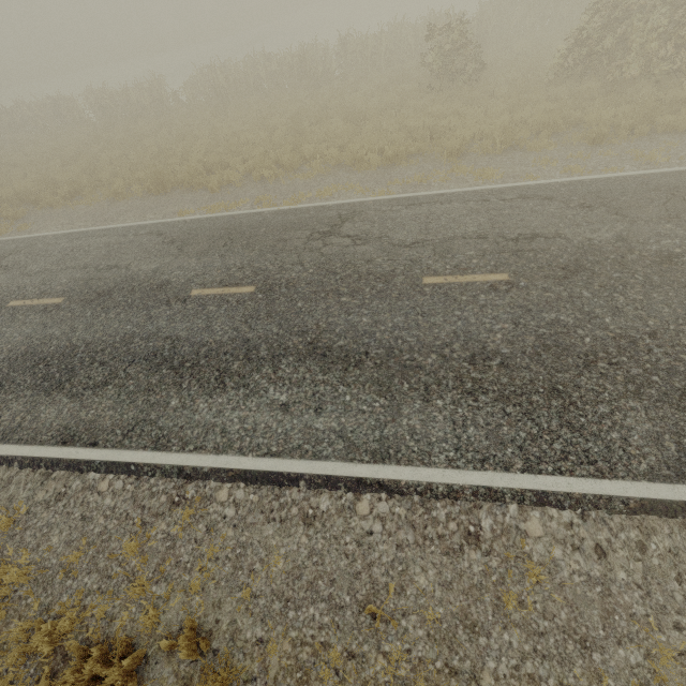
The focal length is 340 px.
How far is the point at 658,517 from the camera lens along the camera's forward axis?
377cm

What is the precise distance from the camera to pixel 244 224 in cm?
934

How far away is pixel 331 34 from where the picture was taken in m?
30.8

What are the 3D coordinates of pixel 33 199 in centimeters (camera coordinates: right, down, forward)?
(-1223, -566, 1356)

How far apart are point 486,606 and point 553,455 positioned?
1.88 metres

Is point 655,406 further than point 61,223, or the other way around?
point 61,223

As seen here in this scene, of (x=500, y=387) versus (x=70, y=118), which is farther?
(x=70, y=118)

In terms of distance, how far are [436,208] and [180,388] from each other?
270 inches

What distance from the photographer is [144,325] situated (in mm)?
7121

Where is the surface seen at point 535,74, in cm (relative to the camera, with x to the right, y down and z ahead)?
(756, -1055, 1348)

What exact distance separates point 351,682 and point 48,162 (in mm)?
23748

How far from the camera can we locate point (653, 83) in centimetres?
1082

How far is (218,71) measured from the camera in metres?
18.4

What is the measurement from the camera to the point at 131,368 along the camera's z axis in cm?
641

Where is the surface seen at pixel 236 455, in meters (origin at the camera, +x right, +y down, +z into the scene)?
(-1.55, 1.63, 4.98)

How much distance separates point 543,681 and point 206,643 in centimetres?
336

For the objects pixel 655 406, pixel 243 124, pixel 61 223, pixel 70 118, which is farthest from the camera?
pixel 70 118

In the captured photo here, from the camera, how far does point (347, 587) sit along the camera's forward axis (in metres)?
3.87

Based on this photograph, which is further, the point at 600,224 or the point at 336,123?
the point at 336,123

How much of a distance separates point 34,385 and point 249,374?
4.39 meters

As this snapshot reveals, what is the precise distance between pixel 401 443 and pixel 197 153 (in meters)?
13.5

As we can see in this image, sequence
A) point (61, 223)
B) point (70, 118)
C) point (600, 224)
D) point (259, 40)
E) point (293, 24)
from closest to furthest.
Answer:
1. point (600, 224)
2. point (61, 223)
3. point (70, 118)
4. point (259, 40)
5. point (293, 24)
